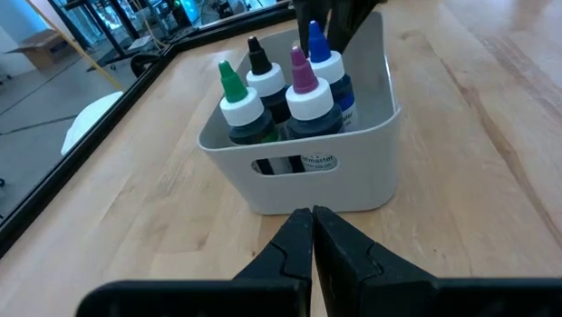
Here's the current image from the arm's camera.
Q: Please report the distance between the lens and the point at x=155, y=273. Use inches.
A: It's about 9.4 in away.
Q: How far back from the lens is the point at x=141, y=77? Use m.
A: It's roughly 0.601 m from the lens.
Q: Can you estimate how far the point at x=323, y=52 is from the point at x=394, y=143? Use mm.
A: roughly 79 mm
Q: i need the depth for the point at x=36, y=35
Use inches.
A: About 207.4 in.
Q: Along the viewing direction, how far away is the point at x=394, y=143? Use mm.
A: About 182 mm from the camera.
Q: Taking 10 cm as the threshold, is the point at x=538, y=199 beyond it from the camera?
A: Yes
